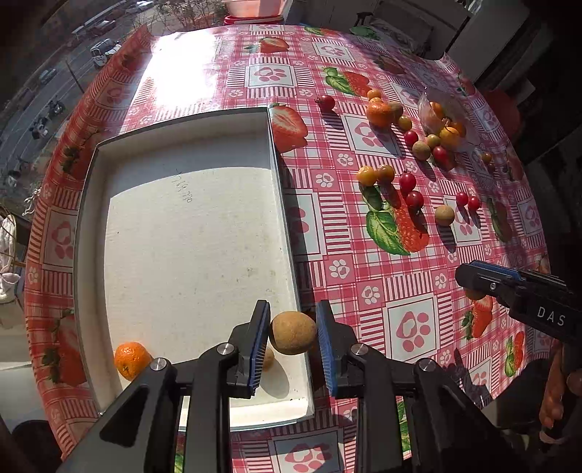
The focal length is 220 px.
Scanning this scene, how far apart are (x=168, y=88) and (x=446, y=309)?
490 mm

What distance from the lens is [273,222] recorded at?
0.207 metres

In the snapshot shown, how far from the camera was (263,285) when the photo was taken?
193 mm

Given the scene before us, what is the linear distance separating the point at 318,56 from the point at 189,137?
0.290 m

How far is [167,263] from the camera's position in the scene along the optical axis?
0.601ft

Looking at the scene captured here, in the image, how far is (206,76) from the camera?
25.2 cm

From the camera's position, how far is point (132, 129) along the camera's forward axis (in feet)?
0.706

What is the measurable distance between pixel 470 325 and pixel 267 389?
0.262m

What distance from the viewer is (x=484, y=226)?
0.845 feet

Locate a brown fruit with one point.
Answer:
(268, 358)

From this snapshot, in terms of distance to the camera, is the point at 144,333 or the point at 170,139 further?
the point at 170,139

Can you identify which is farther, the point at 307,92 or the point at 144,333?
the point at 307,92

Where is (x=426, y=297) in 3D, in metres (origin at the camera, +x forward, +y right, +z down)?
(0.216, 0.148, 0.055)

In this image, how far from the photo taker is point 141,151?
0.661 ft

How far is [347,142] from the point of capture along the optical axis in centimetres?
24.8

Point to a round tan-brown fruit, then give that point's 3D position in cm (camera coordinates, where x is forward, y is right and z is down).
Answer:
(293, 332), at (10.6, 0.0, 4.1)

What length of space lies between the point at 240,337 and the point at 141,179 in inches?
8.48

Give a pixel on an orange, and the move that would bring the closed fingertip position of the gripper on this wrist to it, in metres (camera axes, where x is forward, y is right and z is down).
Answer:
(131, 359), offset (0.004, -0.134, 0.058)

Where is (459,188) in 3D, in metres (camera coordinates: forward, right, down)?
(0.265, 0.253, -0.091)

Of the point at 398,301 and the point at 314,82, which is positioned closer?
the point at 398,301
